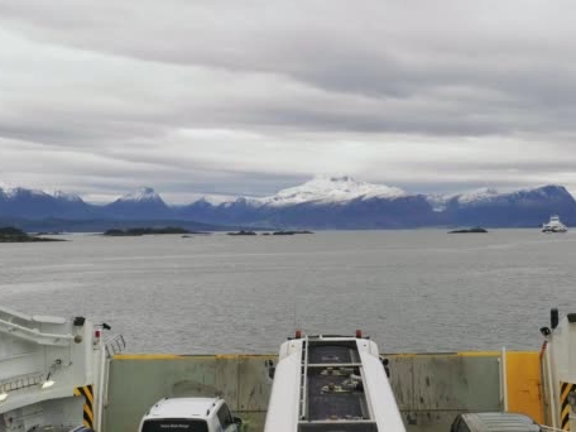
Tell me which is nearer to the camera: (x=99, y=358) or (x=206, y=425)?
(x=206, y=425)

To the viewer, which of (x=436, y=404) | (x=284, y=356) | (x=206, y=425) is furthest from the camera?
(x=436, y=404)

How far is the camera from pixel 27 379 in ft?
44.5

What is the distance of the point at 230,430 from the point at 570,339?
678cm

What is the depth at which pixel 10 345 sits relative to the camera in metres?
13.5

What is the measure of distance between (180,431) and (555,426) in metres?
7.42

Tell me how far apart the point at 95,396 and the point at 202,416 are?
176 inches

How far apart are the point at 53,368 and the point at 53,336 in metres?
0.68

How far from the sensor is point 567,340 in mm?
13462

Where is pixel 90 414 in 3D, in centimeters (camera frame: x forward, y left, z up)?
(1412, 396, -399)

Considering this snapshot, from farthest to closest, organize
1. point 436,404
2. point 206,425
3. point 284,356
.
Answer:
point 436,404 > point 284,356 > point 206,425

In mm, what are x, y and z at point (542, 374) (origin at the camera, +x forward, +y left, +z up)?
(14484, -5372, -3346)

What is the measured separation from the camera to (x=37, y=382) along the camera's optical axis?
13.7 m

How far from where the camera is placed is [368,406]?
30.4ft

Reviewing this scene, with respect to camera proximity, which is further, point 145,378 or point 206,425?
point 145,378

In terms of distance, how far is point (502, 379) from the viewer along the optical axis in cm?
1494

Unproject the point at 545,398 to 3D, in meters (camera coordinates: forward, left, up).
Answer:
(14.24, -5.34, -3.79)

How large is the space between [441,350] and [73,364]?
114 ft

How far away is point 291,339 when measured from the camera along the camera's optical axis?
46.1 ft

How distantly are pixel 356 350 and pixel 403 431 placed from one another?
4.79 m

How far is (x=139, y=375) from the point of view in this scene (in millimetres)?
15409

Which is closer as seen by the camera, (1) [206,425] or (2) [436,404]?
(1) [206,425]

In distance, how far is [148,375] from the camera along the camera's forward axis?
1542cm
